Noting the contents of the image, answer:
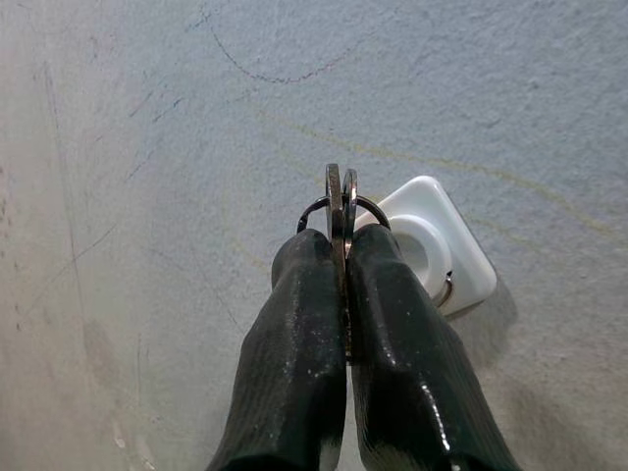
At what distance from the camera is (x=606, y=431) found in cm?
10.1

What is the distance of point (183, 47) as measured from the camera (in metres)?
0.18

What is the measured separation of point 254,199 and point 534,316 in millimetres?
109

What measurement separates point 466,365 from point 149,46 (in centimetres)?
19.9

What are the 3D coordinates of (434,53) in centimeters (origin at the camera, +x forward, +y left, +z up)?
(11.0, -3.3, 5.0)

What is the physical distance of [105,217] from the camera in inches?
9.97

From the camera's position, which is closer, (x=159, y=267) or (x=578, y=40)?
(x=578, y=40)

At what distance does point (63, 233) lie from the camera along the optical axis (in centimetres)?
30.4

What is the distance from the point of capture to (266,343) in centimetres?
6.2

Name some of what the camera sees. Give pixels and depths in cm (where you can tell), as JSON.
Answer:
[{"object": "white hook", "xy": [431, 249], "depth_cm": 11.3}, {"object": "key ring", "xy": [339, 202]}]

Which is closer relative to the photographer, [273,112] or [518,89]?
[518,89]

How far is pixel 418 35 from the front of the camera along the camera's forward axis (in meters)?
0.11

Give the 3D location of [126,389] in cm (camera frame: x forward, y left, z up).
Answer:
(27.7, 13.2, -11.1)

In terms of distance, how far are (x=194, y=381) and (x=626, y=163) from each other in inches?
8.31

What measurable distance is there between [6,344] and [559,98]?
59.5 cm

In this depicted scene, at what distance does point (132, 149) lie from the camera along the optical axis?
21.8 cm

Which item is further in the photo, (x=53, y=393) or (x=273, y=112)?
(x=53, y=393)

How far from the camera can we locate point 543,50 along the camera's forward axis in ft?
0.31
